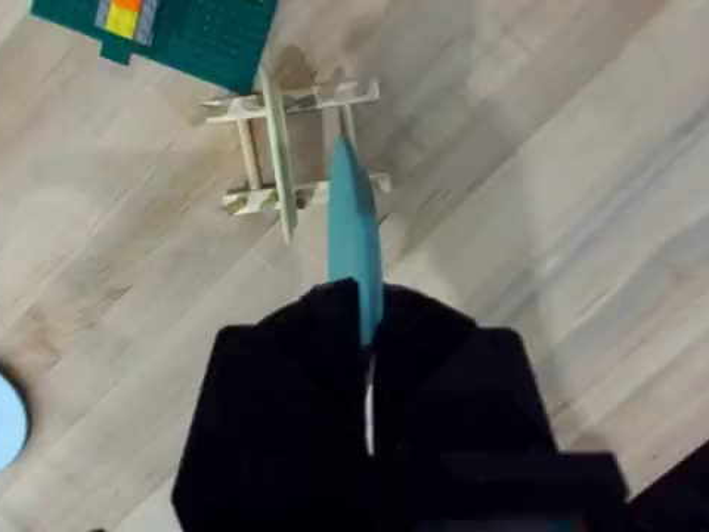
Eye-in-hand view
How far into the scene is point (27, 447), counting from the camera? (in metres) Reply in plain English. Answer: I'd estimate 0.470m.
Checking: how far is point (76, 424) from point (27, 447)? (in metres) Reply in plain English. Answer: My estimate is 0.048m.
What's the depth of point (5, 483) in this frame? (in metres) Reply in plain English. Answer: Its depth is about 0.479m.
